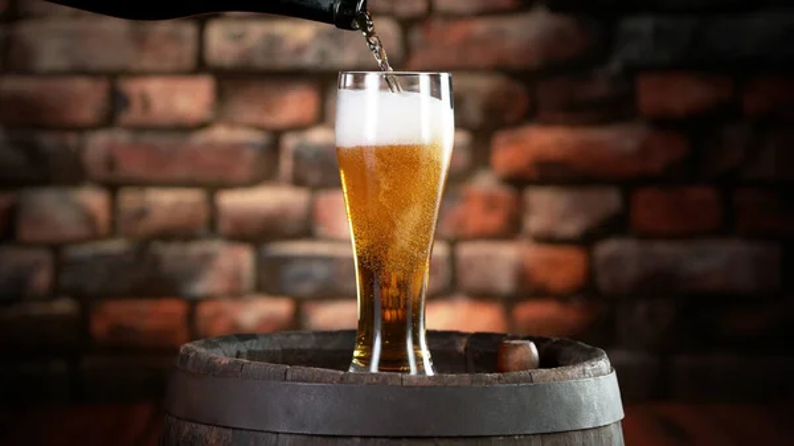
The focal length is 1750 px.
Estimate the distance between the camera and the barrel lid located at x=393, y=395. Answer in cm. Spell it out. one hundred sixteen centimetres
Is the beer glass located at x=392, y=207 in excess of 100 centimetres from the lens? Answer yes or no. yes
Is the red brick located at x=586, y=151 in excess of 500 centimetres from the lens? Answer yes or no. no
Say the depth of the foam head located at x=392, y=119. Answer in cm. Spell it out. one hundred twenty-eight centimetres
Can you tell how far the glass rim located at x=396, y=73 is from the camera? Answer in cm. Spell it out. one hundred twenty-eight centimetres
